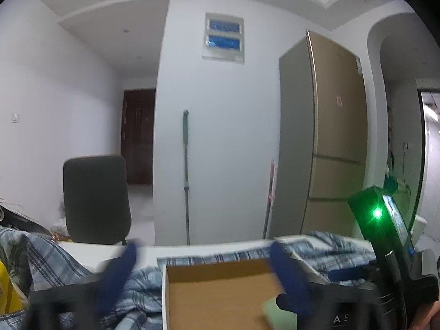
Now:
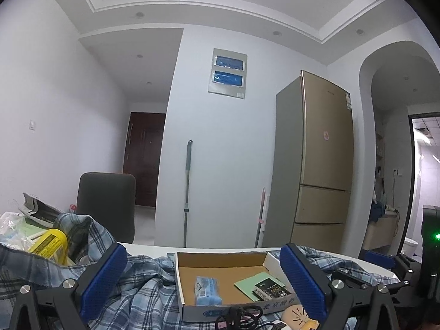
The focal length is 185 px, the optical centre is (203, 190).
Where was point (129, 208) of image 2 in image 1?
[121, 191]
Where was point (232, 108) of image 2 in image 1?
[230, 73]
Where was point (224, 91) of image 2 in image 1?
[221, 56]
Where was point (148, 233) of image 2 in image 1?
[149, 213]
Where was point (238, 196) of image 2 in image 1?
[243, 169]
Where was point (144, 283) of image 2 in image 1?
[116, 324]
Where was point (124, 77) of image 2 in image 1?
[112, 55]
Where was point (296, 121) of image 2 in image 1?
[304, 85]
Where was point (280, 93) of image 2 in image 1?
[284, 56]
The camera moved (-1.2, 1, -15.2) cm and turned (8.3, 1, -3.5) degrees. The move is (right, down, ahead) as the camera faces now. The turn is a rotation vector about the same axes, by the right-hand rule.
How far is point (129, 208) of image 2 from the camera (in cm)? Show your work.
Same point in image 1: (121, 191)
Lens distortion: too large to triangulate
Depth by eye ≈ 106.3 cm
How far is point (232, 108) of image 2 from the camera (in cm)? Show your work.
Same point in image 1: (230, 73)
Lens distortion: too large to triangulate
Depth by eye ≈ 145.5 cm
